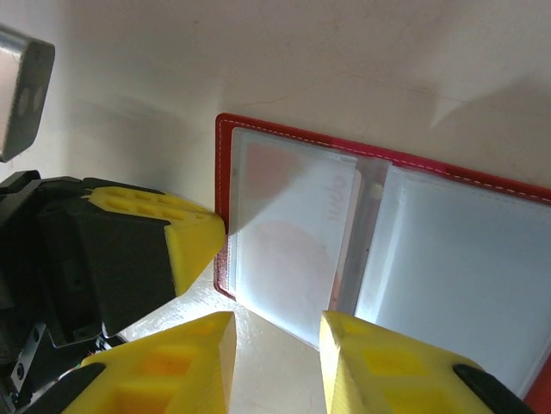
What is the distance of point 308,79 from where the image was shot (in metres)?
0.131

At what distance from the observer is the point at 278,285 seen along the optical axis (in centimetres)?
16.4

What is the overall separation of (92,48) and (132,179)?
0.084 meters

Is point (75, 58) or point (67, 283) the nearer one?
point (67, 283)

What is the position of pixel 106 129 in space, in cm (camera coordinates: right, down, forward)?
(-11.3, -5.2, 22.7)

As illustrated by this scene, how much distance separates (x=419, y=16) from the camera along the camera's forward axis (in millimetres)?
103

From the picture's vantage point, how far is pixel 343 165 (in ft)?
0.414

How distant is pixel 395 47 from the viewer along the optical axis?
0.110 meters

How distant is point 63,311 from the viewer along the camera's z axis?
0.142 meters

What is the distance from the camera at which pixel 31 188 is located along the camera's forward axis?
146mm

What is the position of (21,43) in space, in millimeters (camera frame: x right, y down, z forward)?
(-83, -54, 110)

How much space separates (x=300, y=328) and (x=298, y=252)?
0.134 ft

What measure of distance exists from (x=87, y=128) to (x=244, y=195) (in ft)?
0.506

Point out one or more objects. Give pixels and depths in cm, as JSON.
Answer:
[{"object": "credit card", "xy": [285, 233], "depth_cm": 15.2}]

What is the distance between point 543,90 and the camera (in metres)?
0.092

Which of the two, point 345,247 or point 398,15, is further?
point 345,247

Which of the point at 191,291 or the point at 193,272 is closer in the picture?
the point at 193,272

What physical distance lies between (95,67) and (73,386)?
21.1 cm
